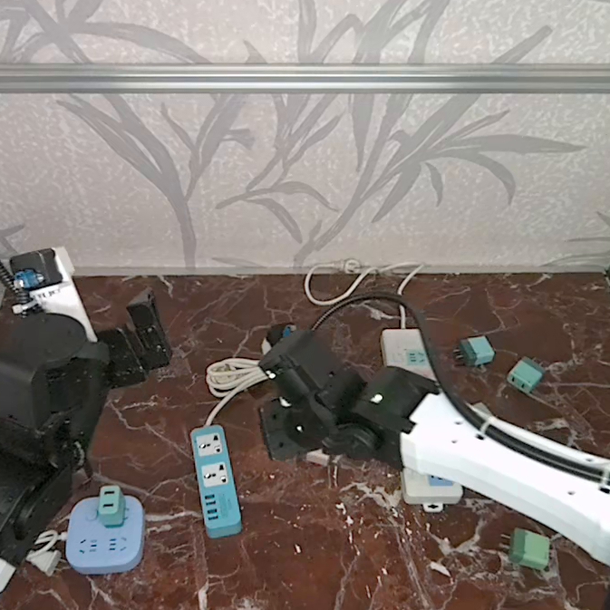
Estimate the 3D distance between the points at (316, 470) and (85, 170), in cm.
62.3
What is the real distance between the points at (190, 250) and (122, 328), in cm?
69.2
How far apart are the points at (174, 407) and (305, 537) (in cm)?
29.3
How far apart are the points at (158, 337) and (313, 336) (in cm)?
14.5
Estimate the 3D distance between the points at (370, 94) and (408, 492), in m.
0.60
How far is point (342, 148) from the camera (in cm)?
109.5
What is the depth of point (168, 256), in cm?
127.1
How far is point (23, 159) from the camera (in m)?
1.10
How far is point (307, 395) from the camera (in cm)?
64.2
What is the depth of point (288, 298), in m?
1.23
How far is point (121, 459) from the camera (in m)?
1.00
